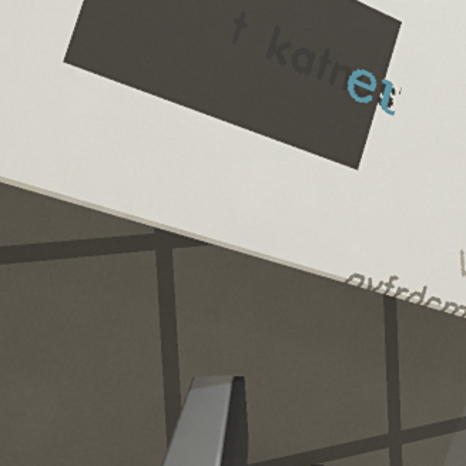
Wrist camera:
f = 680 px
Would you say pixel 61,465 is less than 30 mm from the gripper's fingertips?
No.
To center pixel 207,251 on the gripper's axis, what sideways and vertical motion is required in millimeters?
32 left and 15 up
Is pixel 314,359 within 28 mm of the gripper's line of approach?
Yes.
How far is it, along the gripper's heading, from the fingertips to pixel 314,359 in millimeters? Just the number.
37
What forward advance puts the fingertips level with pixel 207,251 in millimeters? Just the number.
36
